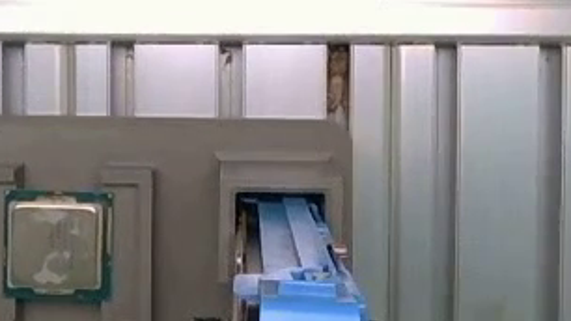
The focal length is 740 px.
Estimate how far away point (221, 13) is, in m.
0.273
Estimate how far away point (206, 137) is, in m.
0.264
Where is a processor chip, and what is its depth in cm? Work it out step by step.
Location: (58, 232)
Edge pixels: (56, 296), (58, 192)
Apparent size = sqrt((58 - 56)**2 + (296 - 192)**2) = 104 px
True size ~ 3.6 cm
Depth = focal length * true size / apparent size = 740 * 3.6 / 104 = 25.6 cm
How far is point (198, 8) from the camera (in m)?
0.273
